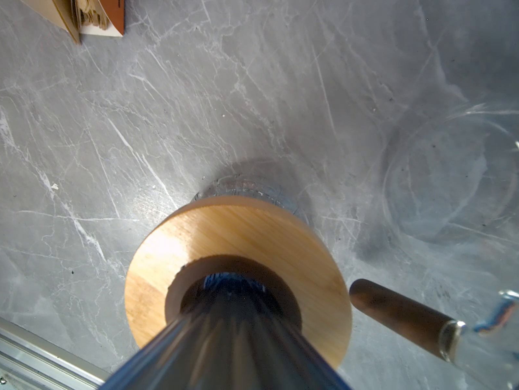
tip-to-round wooden collar offset: 4 mm to the right / 37 mm up / 8 mm forward
